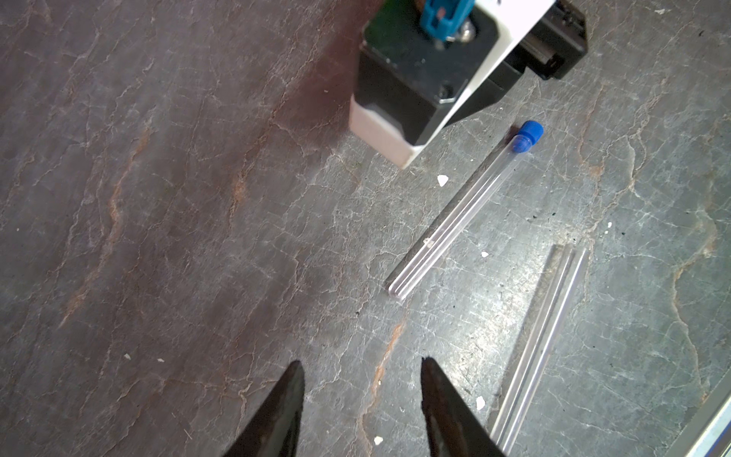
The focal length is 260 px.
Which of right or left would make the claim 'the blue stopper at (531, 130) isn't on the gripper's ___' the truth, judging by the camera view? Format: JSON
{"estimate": "left"}
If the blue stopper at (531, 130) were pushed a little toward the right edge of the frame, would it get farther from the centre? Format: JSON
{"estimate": "yes"}
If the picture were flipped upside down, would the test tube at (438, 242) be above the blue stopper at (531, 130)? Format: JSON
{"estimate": "yes"}
